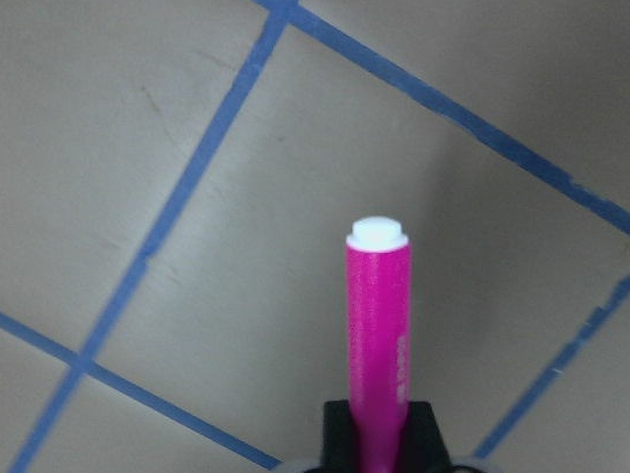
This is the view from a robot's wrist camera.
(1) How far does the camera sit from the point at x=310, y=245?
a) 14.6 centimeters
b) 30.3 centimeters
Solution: b) 30.3 centimeters
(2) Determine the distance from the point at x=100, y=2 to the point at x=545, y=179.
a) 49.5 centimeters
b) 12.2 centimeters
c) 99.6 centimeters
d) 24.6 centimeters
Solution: d) 24.6 centimeters
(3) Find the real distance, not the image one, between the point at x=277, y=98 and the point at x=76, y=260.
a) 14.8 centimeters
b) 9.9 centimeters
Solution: a) 14.8 centimeters
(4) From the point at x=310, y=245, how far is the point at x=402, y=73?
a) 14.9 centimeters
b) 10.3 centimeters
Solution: b) 10.3 centimeters
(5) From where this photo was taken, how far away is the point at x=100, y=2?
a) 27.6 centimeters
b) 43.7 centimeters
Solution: a) 27.6 centimeters
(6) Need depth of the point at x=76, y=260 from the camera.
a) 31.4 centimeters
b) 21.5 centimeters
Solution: a) 31.4 centimeters
